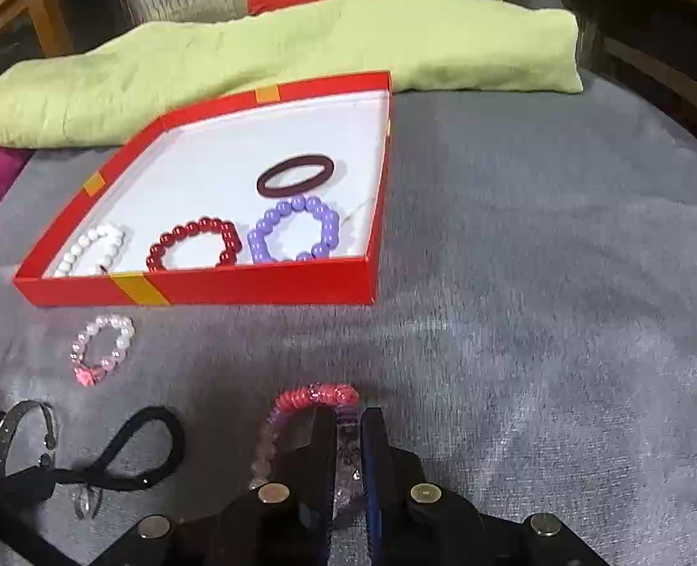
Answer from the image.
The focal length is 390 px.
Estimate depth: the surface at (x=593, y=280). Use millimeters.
173 millimeters from the camera.
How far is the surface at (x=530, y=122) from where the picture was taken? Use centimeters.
31.0 centimeters, roughly.
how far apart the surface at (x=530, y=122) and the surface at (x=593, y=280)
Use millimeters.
Straight line: 205 millimeters.
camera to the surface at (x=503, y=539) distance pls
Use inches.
Estimated at 2.4 inches.
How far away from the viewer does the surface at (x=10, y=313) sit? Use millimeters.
226 millimeters.
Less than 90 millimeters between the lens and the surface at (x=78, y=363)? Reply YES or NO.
NO
